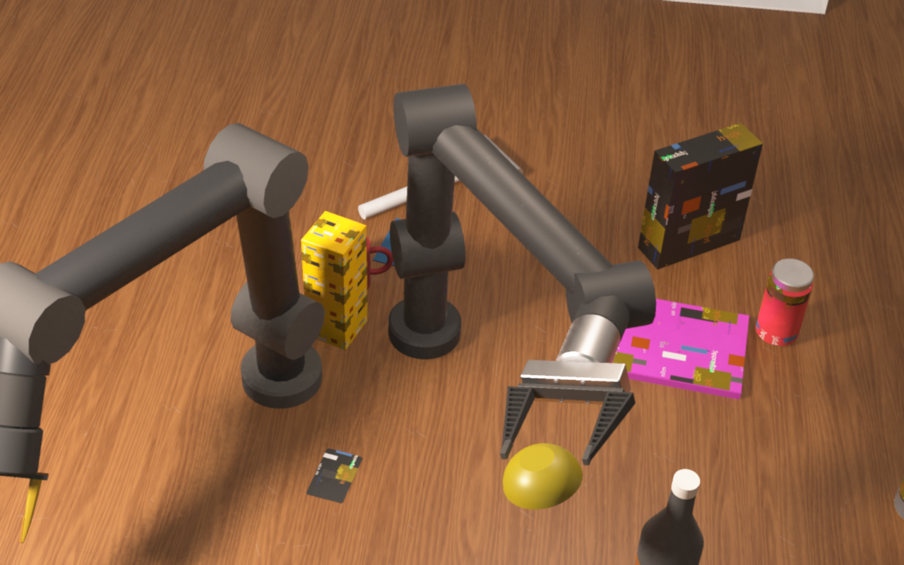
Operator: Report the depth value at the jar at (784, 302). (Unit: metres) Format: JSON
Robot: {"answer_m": 2.14}
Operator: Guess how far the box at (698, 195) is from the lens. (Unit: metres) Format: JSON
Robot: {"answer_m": 2.24}
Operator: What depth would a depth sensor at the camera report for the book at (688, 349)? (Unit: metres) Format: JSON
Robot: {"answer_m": 2.18}
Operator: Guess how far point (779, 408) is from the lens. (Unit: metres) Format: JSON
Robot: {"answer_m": 2.12}
